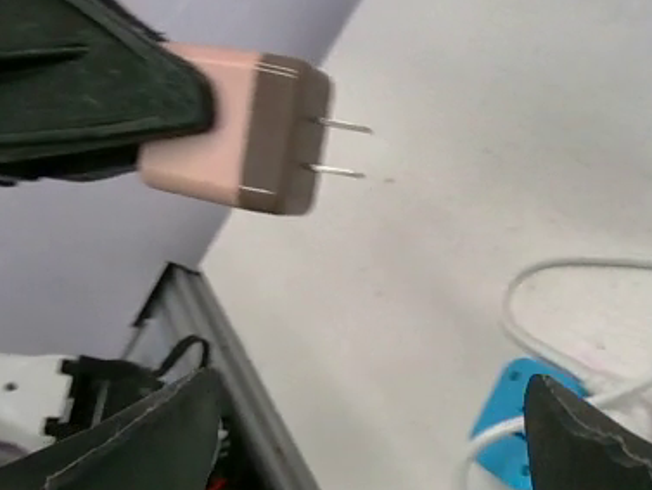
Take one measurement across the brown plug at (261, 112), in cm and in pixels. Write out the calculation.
Real size ≈ 4.0 cm
Opposite edges: (240, 208), (274, 56)
Size in the image = sqrt((274 - 240)^2 + (208 - 56)^2) = 156 px
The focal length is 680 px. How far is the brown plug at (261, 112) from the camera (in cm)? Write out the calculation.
Distance from the camera = focal length * real size / size in the image = 680 * 4.0 / 156 = 17.4 cm
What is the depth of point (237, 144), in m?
0.178
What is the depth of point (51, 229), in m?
0.765
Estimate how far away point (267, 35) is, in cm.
76.9
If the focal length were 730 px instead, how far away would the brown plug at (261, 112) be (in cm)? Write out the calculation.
Distance from the camera = focal length * real size / size in the image = 730 * 4.0 / 156 = 18.7 cm
